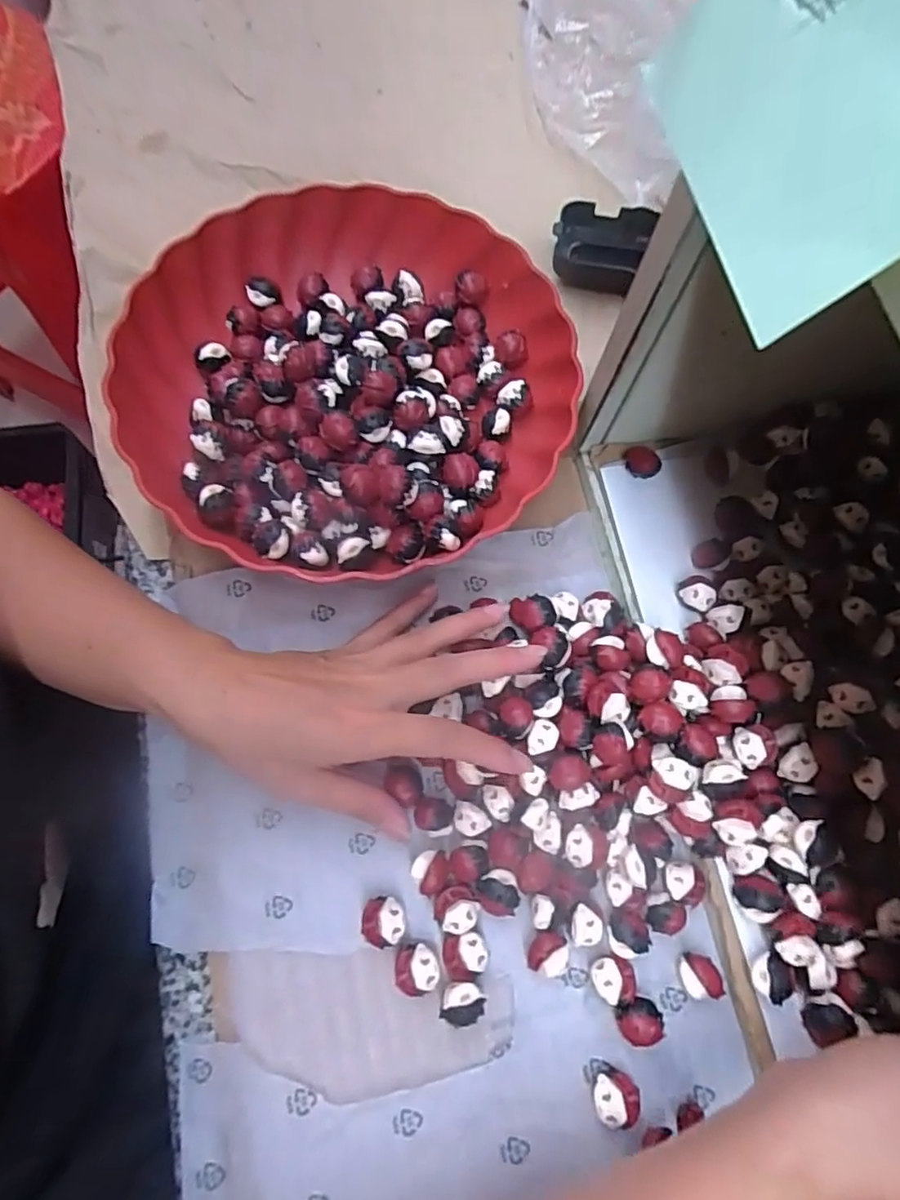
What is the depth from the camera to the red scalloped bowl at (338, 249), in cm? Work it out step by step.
Opposite edges: (104, 382), (583, 382)
Actual span parallel to the image plane ≈ 26.5 cm
Apparent span = 583 − 104 = 479 px
Focal length ≈ 620 px
Distance from the camera = focal length × actual span / apparent span = 620 × 26.5 / 479 = 34.3 cm
